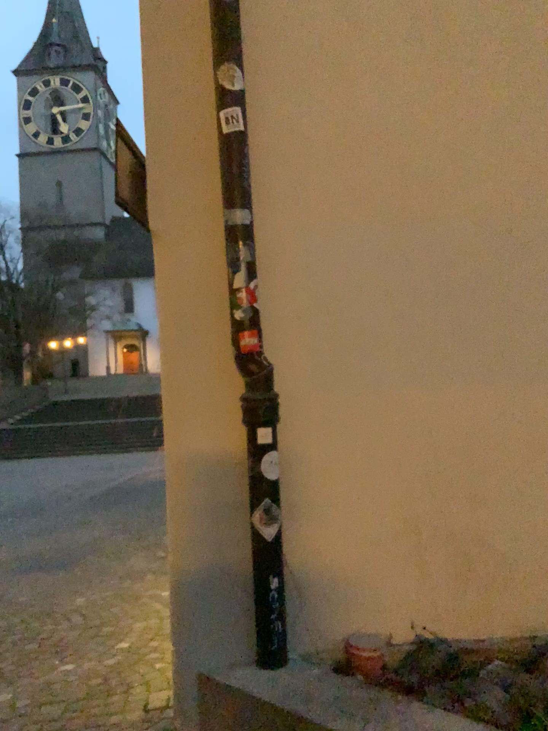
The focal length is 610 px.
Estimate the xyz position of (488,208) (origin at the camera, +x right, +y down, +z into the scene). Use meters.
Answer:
(0.74, -0.51, 2.09)

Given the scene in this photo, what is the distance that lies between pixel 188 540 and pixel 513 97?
186 centimetres

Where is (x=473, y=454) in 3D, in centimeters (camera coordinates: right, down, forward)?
(68, 33, 207)

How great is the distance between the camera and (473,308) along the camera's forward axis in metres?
2.09

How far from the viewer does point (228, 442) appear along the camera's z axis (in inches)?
80.1

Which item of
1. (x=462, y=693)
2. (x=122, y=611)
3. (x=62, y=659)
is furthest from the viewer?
(x=122, y=611)

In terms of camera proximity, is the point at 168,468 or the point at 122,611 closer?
the point at 168,468

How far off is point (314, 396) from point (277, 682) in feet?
2.91

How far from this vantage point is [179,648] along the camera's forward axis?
2.01 m

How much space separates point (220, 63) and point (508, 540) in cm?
186

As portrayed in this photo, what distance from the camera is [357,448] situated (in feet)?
6.77

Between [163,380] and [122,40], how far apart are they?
1174mm

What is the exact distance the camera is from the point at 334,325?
2070 millimetres

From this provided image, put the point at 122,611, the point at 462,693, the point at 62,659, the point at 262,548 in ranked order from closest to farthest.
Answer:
1. the point at 462,693
2. the point at 262,548
3. the point at 62,659
4. the point at 122,611

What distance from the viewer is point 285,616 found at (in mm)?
2021

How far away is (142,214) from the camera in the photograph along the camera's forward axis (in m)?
2.07

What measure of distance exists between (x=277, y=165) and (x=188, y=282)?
50cm

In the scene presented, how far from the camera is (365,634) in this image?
204cm

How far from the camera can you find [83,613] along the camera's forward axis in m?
4.50

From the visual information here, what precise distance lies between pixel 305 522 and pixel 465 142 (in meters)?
1.40

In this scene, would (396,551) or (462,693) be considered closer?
(462,693)

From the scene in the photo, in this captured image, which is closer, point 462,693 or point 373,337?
point 462,693

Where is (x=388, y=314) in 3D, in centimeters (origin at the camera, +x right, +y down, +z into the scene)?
(39, -15, 208)
